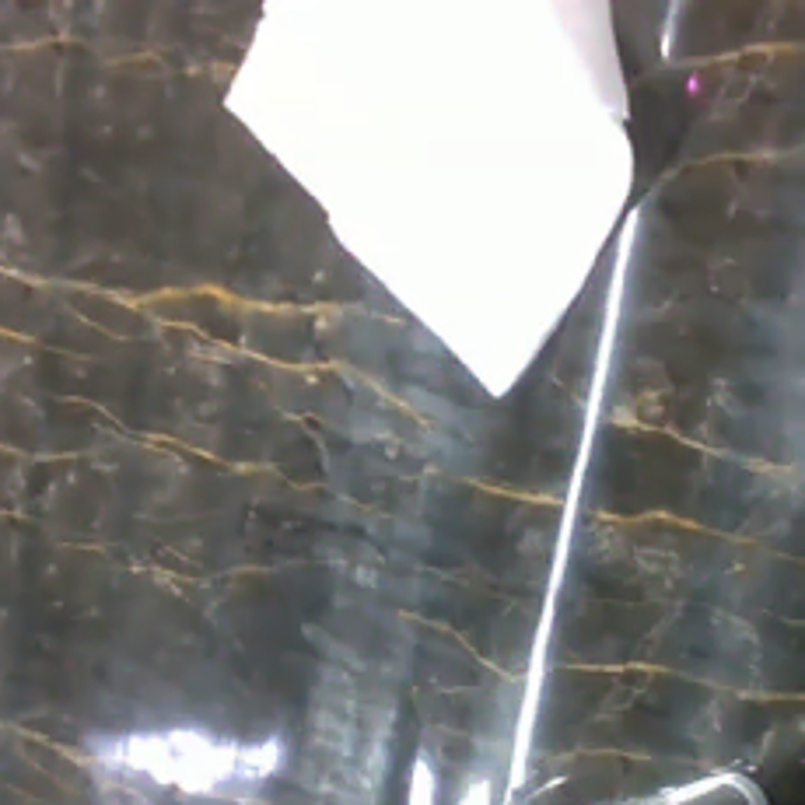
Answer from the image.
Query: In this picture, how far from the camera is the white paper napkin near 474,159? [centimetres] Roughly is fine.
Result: about 39 cm
